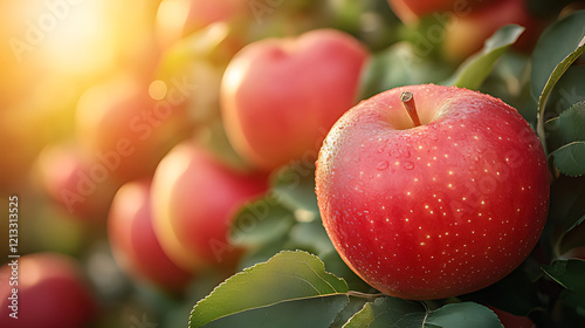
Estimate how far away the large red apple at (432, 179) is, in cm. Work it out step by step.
Edges: (315, 191), (549, 191)
Physical size ≈ 8.1 cm
Apparent size = 549 - 315 = 234 px
Focal length ≈ 1660 px
Depth = focal length * physical size / apparent size = 1660 * 8.1 / 234 = 57.5 cm
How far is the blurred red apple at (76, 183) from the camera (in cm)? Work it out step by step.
Edges: (37, 157), (110, 203)
Physical size ≈ 5.7 cm
Apparent size = sqrt((110 - 37)^2 + (203 - 157)^2) = 86 px
Depth = focal length * physical size / apparent size = 1660 * 5.7 / 86 = 110.0 cm
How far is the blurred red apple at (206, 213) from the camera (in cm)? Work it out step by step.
Edges: (219, 161), (178, 265)
Physical size ≈ 5.2 cm
Apparent size = sqrt((219 - 178)^2 + (265 - 161)^2) = 112 px
Depth = focal length * physical size / apparent size = 1660 * 5.2 / 112 = 77.1 cm
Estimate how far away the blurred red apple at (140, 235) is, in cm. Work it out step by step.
Edges: (123, 184), (171, 290)
Physical size ≈ 6.2 cm
Apparent size = sqrt((171 - 123)^2 + (290 - 184)^2) = 116 px
Depth = focal length * physical size / apparent size = 1660 * 6.2 / 116 = 88.7 cm
